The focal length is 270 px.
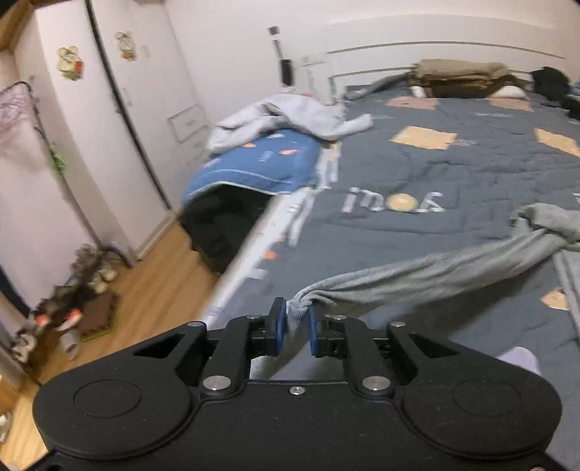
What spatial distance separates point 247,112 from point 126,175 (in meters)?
0.986

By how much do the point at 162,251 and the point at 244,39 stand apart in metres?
1.590

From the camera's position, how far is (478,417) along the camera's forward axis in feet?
0.132

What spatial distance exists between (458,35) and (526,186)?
1.373m

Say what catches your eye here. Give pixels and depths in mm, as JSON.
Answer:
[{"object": "blue cushion", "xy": [261, 162], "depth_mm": 772}, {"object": "light grey hoodie", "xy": [290, 112], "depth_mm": 930}]

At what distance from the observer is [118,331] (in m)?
1.116

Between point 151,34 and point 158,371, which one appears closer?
point 158,371

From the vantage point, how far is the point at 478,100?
98.4 cm

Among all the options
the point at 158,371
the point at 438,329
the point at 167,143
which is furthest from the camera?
the point at 167,143

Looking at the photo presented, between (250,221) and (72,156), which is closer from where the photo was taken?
(250,221)

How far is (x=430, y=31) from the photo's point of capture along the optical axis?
112.7cm

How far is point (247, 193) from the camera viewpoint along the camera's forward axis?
0.797 meters

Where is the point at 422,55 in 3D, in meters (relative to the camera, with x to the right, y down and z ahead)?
(0.799, -1.106, 1.239)

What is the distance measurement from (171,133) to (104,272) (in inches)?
42.33

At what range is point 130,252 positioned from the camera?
150.6cm

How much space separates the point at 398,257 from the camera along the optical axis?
1.313ft

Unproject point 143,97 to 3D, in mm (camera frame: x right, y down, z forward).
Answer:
(-984, -920, 1455)

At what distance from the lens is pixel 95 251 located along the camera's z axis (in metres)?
1.415
